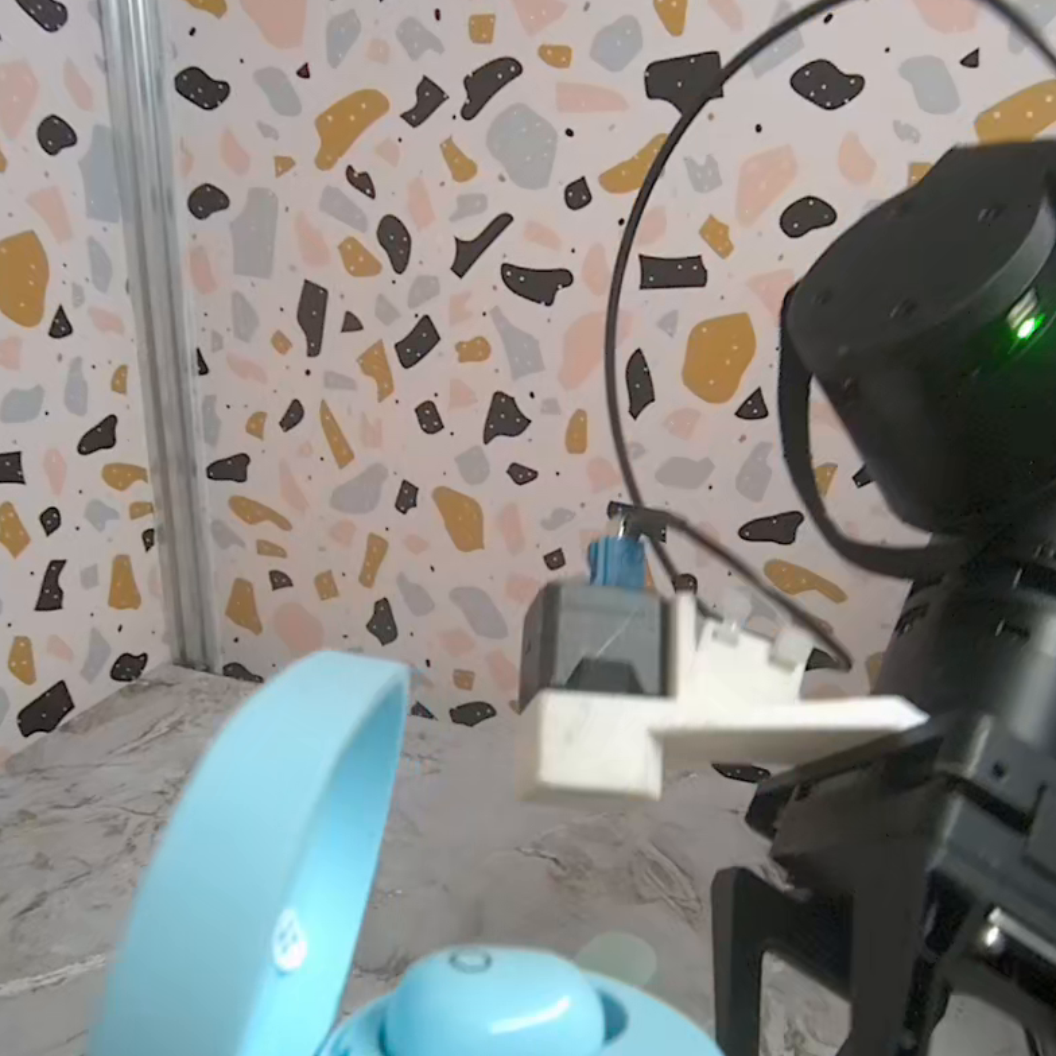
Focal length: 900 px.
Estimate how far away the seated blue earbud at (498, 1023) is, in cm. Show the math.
Real size ≈ 2.0 cm
Edge pixels: (384, 1023), (604, 1023)
Size in the image = 604 - 384 = 220 px
Depth = focal length × real size / size in the image = 900 × 2.0 / 220 = 8.2 cm
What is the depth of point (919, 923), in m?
0.17
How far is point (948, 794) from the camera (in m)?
0.18
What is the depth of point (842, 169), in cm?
62.8
